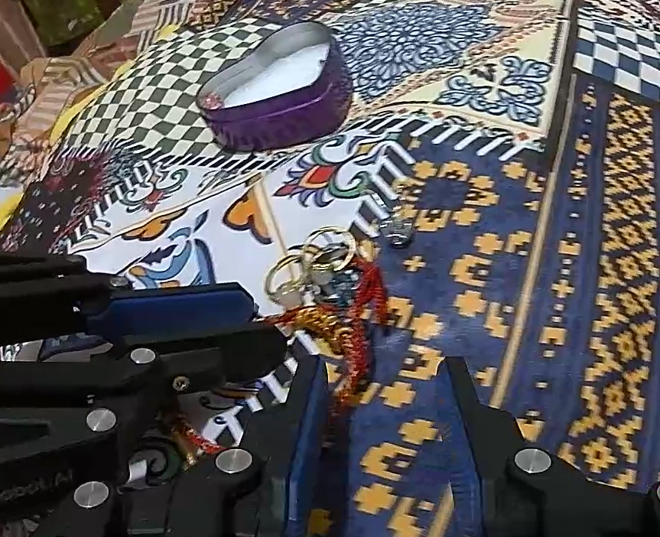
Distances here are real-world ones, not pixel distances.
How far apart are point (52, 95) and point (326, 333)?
926 millimetres

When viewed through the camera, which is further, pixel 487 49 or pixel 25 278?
pixel 487 49

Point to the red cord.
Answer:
(371, 285)

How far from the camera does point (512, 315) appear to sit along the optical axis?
0.455 feet

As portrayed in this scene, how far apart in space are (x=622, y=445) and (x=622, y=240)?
0.263ft

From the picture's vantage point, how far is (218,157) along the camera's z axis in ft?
0.972

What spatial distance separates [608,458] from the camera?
102 mm

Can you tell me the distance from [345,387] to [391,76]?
0.719ft

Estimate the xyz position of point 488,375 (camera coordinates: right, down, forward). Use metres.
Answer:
(0.044, 0.030, 0.125)

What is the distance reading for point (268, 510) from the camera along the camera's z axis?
0.069 meters

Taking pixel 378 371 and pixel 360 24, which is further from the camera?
pixel 360 24

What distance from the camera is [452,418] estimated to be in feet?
0.316

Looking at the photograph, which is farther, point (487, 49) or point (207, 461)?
point (487, 49)

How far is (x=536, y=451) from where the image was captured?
0.078 m

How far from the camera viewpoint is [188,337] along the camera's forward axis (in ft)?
0.439

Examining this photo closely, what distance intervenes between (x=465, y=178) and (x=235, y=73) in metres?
0.193

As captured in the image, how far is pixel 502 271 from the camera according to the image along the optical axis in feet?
0.492

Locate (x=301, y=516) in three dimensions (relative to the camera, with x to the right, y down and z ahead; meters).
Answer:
(-0.006, 0.042, 0.073)
